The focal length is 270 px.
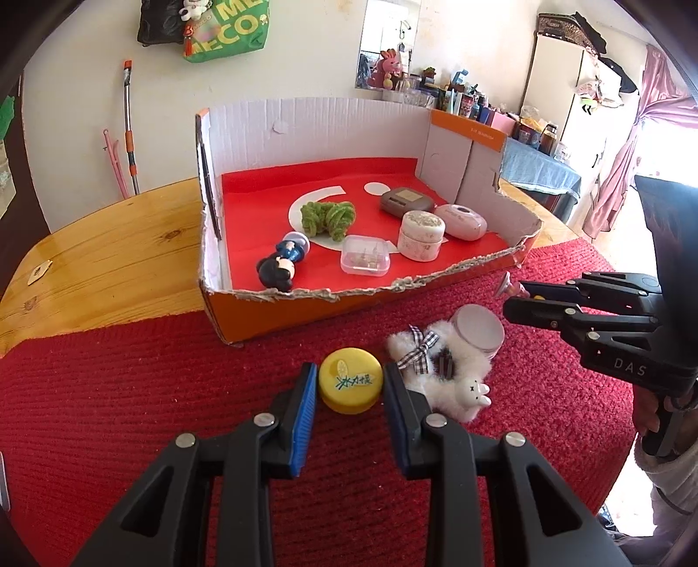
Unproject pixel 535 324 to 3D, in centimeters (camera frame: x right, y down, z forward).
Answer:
(11.6, 1.4, 13.9)

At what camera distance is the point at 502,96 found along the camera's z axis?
3.799 feet

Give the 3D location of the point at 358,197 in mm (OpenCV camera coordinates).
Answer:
(10, -117, 283)

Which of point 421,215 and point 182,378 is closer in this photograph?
point 182,378

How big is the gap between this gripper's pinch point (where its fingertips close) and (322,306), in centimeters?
3.6

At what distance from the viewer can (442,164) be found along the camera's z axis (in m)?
0.298

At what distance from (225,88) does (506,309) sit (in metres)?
1.273

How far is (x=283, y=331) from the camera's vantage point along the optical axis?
15.5cm

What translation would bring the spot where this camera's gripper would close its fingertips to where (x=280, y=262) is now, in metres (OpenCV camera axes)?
(-0.042, -0.059, 0.027)

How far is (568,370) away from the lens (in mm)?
150

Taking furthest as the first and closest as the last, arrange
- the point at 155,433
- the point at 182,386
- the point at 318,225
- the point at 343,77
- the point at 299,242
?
the point at 343,77, the point at 318,225, the point at 299,242, the point at 182,386, the point at 155,433

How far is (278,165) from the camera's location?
0.265 metres

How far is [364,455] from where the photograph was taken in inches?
4.39

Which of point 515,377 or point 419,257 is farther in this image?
point 419,257

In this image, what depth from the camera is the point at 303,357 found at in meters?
0.145

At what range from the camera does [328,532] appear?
84mm

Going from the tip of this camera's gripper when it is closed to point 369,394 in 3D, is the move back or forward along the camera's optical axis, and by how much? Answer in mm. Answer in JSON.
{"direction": "back", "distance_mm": 21}

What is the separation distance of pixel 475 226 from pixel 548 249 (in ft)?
0.522

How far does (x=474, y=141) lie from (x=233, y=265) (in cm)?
28.0

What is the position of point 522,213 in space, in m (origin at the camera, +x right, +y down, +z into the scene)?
(0.171, -0.089, 0.215)

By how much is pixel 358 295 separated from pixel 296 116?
235 millimetres

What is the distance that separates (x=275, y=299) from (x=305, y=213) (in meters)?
0.115

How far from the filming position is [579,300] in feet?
0.443

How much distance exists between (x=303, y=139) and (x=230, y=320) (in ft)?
0.766

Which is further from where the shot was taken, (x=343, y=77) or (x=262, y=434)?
(x=343, y=77)

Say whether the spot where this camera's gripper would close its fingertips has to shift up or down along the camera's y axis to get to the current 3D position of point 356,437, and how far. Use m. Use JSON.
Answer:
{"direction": "down", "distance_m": 0.030}

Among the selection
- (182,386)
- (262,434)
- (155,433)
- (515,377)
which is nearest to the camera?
(262,434)
